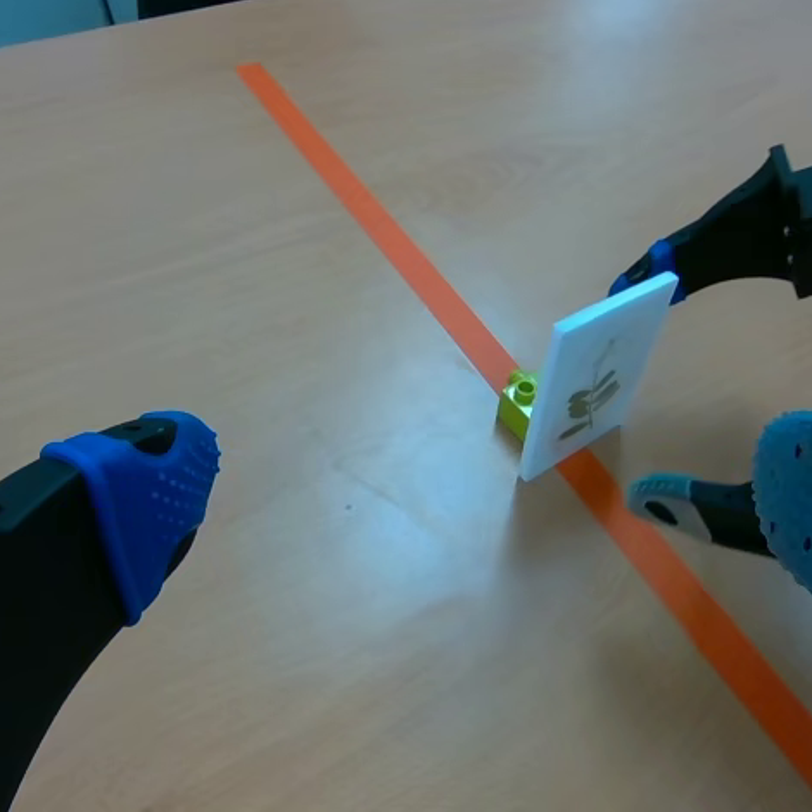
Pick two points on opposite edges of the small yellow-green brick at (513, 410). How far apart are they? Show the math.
Actual size: about 3.0 cm
Edge pixels: (508, 435), (523, 371)
Size in the image = sqrt((523 - 508)^2 + (435 - 371)^2) = 66 px
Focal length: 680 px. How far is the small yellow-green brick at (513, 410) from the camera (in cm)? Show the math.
Distance from the camera = focal length * actual size / size in the image = 680 * 3.0 / 66 = 30.9 cm
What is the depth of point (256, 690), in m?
0.247
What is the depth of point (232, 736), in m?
0.238
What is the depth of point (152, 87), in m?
0.438
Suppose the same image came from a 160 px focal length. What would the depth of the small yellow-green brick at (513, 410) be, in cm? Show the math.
Distance from the camera = focal length * actual size / size in the image = 160 * 3.0 / 66 = 7.3 cm
